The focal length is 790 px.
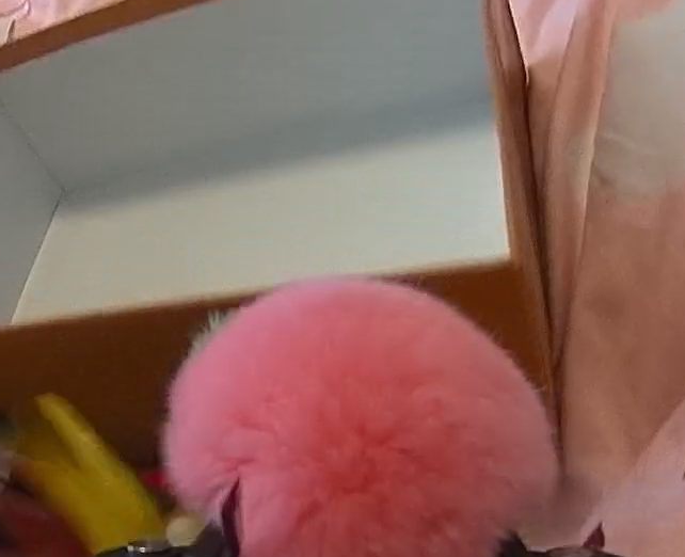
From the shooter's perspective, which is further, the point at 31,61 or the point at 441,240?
the point at 31,61

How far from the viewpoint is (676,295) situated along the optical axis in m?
0.259

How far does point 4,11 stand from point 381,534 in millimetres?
741

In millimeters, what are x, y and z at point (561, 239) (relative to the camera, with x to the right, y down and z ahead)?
(90, -17, 321)

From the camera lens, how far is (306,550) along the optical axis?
107 mm

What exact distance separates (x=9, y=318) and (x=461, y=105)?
0.282m

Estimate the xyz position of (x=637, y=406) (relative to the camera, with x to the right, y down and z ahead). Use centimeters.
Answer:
(10.7, 4.5, 27.3)

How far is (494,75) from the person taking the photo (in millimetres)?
268

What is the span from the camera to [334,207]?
41.2 cm

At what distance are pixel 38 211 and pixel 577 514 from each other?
0.366 meters

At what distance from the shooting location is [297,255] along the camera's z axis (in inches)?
15.71

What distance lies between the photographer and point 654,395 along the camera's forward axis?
0.265 m

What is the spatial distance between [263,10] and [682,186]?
22.8cm

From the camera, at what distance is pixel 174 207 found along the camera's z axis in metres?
0.452

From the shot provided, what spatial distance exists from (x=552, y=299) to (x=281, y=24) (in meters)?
0.198

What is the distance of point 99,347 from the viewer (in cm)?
24.9

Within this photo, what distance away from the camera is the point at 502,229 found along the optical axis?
36.5 cm

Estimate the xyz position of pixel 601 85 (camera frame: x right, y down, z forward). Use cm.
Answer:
(11.6, -8.8, 34.3)

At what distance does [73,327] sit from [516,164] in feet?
0.492

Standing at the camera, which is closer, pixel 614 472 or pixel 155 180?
pixel 614 472

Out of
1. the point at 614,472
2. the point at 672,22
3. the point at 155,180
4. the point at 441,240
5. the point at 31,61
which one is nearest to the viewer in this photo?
the point at 614,472

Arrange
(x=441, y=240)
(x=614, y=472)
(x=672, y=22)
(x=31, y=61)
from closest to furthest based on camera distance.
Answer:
(x=614, y=472), (x=672, y=22), (x=441, y=240), (x=31, y=61)
